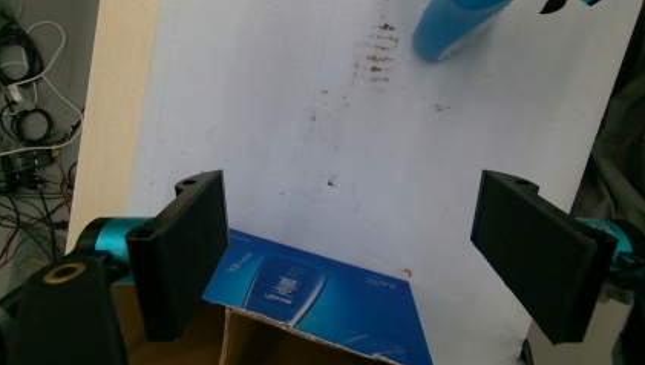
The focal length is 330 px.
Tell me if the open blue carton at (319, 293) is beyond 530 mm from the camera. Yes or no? no
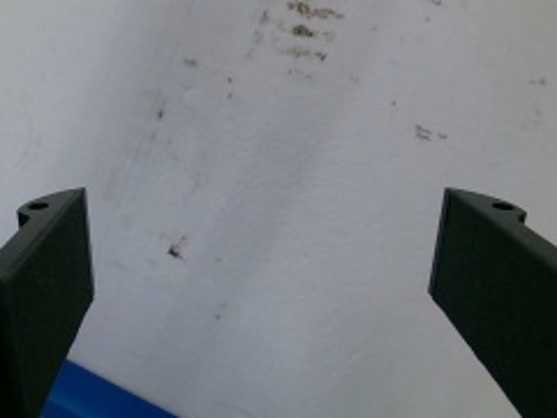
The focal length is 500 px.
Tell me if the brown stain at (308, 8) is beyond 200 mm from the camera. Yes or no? yes
